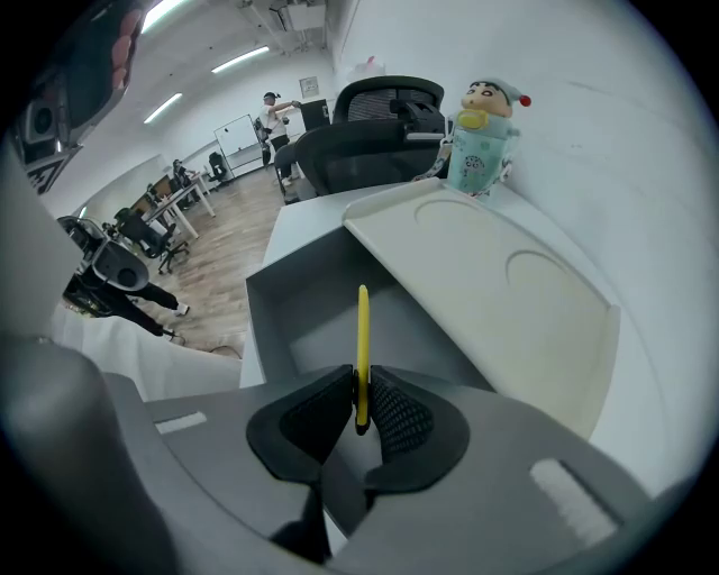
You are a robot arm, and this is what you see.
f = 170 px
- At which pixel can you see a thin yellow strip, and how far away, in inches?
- (362,336), 4.2 in
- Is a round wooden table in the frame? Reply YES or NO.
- NO
